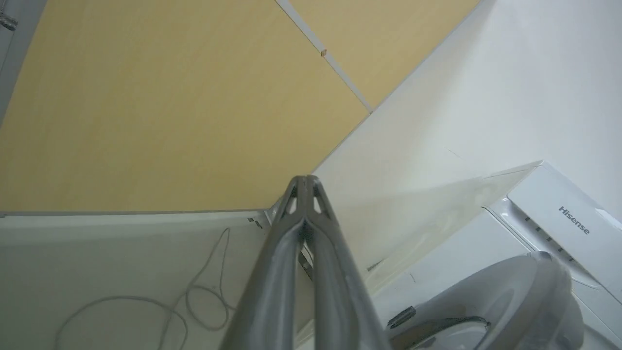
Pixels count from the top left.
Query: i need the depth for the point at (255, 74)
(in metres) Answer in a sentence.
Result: It's roughly 0.609 metres from the lens.
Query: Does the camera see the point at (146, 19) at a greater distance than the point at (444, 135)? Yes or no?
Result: No.
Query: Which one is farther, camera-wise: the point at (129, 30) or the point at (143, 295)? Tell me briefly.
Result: The point at (143, 295), I'd say.
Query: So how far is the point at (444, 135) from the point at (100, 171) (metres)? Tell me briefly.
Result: About 1.139 metres apart.
